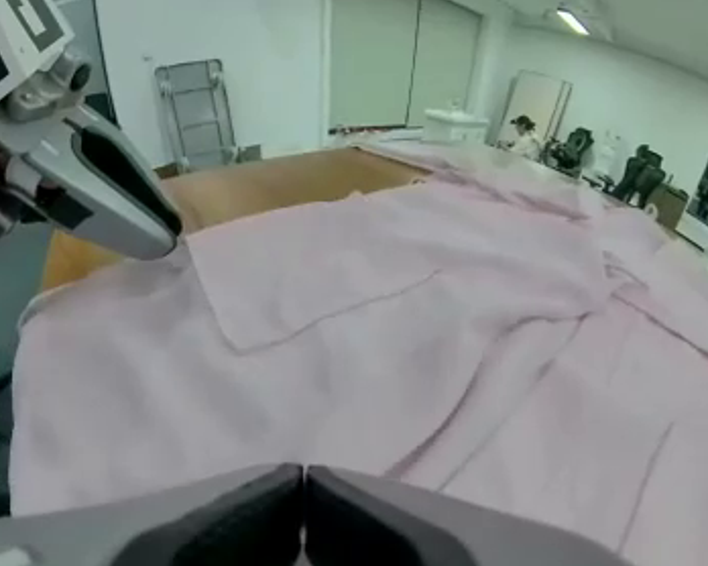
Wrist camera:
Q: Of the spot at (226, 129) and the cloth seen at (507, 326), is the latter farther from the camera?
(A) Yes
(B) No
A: B
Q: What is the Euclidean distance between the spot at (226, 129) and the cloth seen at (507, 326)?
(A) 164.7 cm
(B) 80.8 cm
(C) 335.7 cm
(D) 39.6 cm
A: C
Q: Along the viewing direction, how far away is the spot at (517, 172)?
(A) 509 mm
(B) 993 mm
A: A
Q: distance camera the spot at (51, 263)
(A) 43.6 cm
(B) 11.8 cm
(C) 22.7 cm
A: C
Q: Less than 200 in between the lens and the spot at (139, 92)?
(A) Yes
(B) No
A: A
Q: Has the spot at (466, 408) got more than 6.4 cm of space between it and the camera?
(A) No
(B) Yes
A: B
